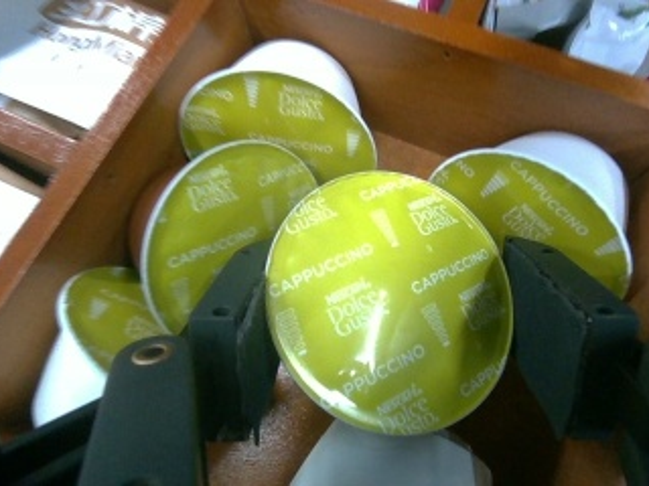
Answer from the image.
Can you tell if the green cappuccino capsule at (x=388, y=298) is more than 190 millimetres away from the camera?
No.
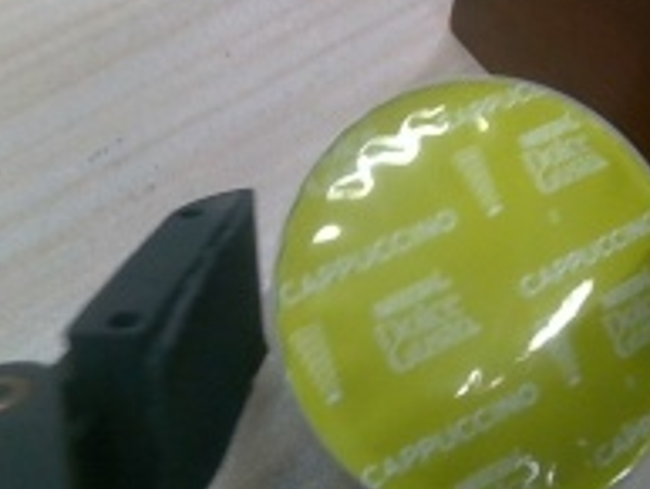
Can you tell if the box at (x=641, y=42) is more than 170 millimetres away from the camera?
No.
